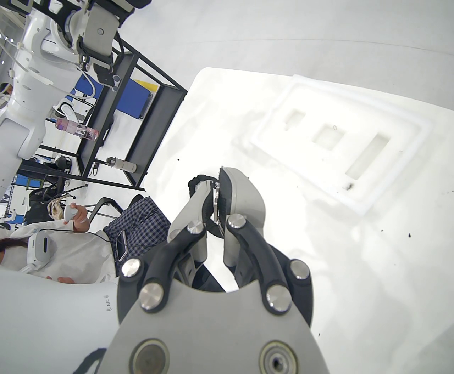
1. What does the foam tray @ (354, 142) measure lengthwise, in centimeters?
30.7
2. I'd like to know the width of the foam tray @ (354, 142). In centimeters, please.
21.4
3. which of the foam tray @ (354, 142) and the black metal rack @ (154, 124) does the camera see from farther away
black metal rack
